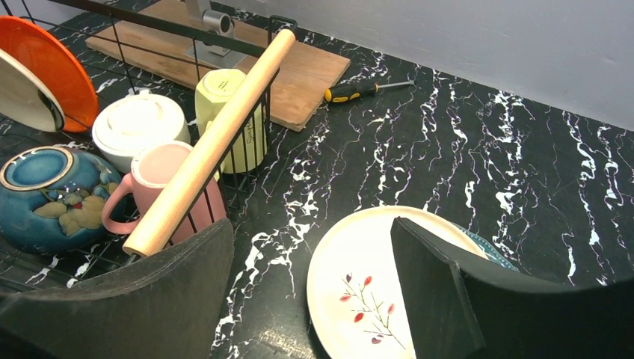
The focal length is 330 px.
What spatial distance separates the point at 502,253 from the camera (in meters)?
0.421

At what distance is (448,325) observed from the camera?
0.286 feet

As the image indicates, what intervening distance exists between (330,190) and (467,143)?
26.3 centimetres

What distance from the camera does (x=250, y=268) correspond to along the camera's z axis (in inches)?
14.65

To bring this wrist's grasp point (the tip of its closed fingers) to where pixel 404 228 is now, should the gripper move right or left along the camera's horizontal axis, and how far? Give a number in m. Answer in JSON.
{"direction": "right", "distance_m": 0.036}

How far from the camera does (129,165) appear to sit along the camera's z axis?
382 mm

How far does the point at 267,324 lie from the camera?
1.111 feet

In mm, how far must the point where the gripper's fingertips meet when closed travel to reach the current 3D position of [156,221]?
93

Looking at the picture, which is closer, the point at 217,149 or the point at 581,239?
the point at 217,149

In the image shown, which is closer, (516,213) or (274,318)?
(274,318)

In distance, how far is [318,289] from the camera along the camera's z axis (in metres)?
0.334

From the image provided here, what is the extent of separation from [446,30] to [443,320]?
0.656 metres

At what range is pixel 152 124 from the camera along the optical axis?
1.278ft

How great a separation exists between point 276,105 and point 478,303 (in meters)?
0.494

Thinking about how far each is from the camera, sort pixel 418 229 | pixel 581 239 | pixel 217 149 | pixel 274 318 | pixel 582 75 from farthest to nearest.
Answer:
pixel 582 75
pixel 581 239
pixel 274 318
pixel 217 149
pixel 418 229

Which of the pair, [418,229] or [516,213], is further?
[516,213]

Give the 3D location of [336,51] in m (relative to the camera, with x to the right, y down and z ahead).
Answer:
(0.038, -0.271, 0.670)

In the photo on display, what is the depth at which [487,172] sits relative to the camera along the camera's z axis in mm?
507

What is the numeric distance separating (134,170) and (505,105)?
0.638 metres

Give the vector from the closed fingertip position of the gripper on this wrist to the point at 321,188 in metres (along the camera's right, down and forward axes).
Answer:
(0.008, -0.012, 0.304)

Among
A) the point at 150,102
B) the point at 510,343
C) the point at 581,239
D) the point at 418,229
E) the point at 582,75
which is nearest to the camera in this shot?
the point at 510,343

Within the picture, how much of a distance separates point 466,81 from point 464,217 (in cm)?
34.3

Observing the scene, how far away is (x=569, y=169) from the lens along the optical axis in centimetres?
53.0

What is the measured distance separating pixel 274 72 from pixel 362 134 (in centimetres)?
26.4

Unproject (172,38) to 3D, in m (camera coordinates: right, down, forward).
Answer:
(-0.278, -0.276, 0.615)

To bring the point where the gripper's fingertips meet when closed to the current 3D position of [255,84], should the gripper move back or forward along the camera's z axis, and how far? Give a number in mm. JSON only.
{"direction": "forward", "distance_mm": 115}

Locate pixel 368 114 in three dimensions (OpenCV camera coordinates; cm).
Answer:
(8.8, -11.9, 56.1)
